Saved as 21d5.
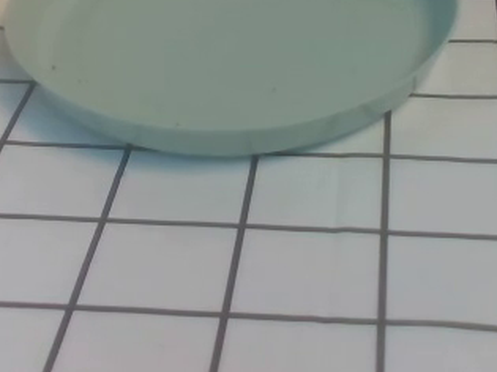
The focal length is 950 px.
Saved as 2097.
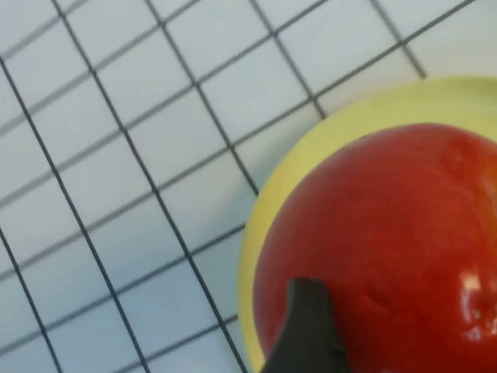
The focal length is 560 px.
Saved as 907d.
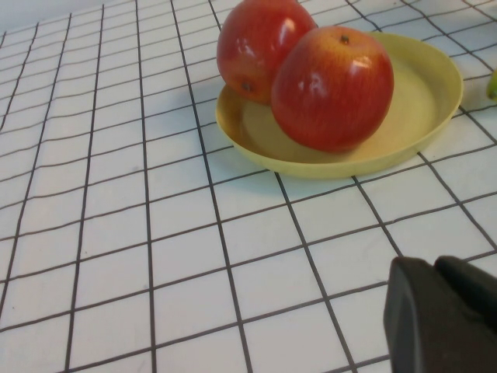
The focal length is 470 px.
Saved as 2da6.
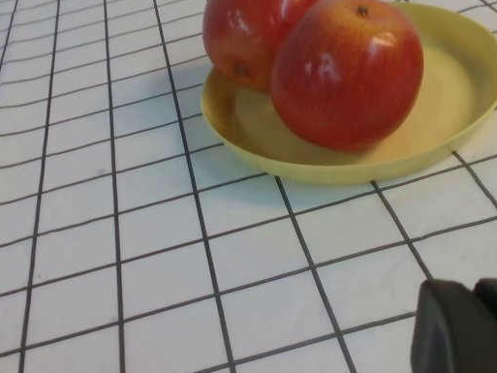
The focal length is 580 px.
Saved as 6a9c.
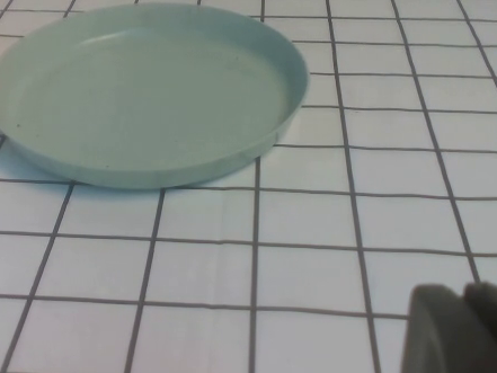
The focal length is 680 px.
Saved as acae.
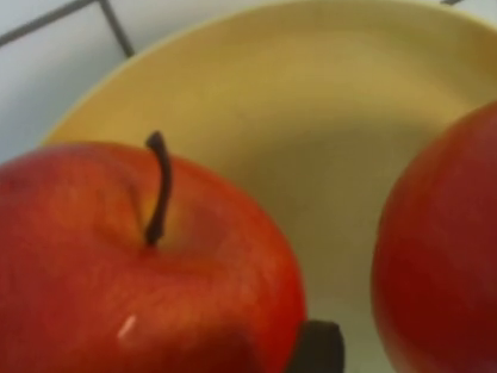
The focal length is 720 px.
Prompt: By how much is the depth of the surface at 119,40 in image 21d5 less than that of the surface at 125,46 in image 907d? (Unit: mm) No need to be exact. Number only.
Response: 126

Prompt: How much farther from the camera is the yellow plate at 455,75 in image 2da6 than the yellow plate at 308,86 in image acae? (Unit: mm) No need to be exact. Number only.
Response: 176

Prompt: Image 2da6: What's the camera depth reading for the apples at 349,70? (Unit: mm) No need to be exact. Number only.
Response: 290

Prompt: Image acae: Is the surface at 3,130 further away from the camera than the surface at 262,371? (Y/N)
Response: Y

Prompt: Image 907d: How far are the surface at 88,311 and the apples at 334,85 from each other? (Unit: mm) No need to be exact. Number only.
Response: 201

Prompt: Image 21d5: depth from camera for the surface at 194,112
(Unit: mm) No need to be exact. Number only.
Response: 380

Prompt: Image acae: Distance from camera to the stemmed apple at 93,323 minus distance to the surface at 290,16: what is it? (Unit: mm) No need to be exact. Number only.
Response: -66

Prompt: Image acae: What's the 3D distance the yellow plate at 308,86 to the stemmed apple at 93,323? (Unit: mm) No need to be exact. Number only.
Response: 103

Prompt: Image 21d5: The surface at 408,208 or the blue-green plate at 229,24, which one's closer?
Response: surface at 408,208

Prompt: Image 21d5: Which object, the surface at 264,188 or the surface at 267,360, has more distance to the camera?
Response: surface at 264,188

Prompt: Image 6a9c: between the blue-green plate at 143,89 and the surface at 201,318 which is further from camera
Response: blue-green plate at 143,89

